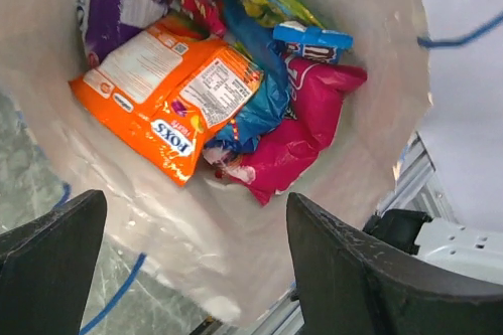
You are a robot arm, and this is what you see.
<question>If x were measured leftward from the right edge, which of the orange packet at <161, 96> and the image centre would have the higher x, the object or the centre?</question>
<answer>The object.</answer>
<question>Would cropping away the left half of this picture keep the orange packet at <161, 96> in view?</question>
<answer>No.</answer>
